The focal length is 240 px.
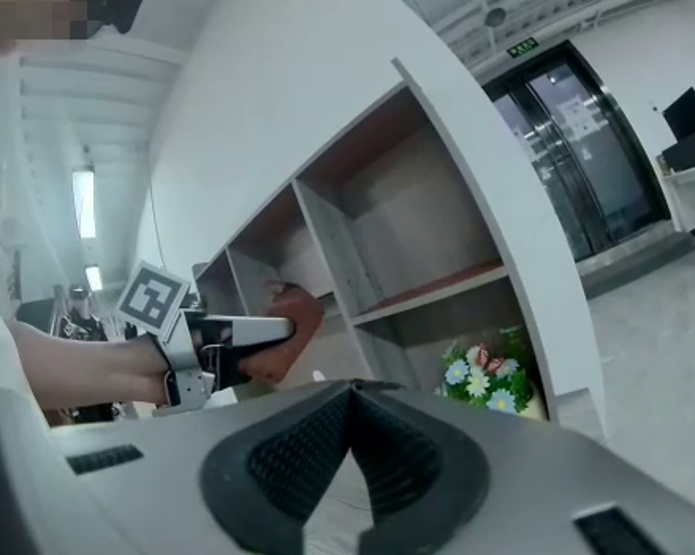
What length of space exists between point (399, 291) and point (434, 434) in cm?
42.7

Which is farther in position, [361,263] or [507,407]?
[361,263]

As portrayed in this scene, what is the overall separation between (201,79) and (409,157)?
1.31m

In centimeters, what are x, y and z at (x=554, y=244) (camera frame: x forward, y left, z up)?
(30.8, -33.2, 4.9)

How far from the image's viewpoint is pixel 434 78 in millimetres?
356

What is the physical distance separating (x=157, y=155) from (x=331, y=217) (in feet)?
6.47

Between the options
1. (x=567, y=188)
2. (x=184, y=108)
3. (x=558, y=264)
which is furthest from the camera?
(x=567, y=188)

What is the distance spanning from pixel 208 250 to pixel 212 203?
0.23 m

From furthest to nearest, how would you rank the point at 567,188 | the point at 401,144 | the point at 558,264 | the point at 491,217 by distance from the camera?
1. the point at 567,188
2. the point at 401,144
3. the point at 558,264
4. the point at 491,217

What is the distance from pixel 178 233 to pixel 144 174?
1.27m

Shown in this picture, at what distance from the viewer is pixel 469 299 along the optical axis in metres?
0.41

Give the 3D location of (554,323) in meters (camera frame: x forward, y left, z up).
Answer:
(0.326, -0.349, -0.083)

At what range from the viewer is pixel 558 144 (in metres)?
2.00

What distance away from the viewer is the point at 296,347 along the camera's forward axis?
28.4cm

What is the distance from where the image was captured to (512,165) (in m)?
0.32

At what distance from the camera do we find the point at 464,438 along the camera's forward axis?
6.0 centimetres

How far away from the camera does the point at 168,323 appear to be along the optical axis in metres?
0.20

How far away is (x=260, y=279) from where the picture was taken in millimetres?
658

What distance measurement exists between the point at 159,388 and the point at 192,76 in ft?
5.56

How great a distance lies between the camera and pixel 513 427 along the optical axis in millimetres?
61

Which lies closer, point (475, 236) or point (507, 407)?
point (507, 407)

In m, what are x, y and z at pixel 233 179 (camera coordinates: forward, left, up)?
(0.807, 0.431, 0.366)

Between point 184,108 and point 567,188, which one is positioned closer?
point 184,108
